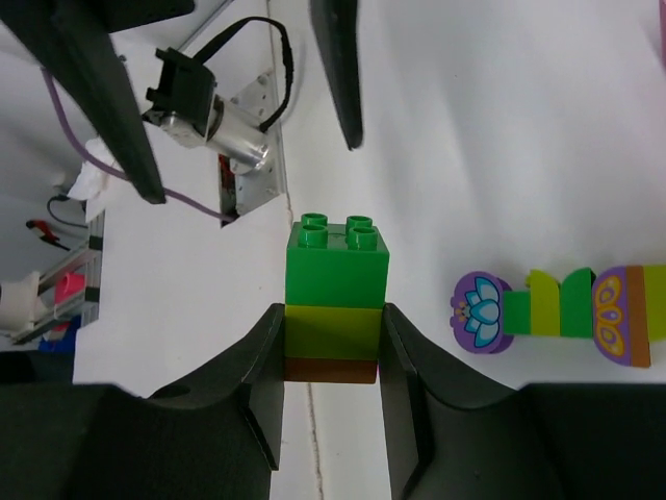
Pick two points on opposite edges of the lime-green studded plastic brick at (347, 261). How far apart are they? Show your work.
Actual size ≈ 3.0 cm
Opposite edges: (287, 258), (387, 263)
Size in the image = √((387 − 287)² + (263 − 258)²) = 100 px
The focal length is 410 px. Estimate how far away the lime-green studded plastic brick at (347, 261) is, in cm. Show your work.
Distance = focal length × actual size / size in the image = 410 × 3.0 / 100 = 12.3 cm
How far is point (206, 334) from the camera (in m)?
0.56
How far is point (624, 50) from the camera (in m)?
0.31
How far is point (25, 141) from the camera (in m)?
1.03
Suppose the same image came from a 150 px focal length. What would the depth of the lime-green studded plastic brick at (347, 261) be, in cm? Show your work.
Distance = focal length × actual size / size in the image = 150 × 3.0 / 100 = 4.5 cm
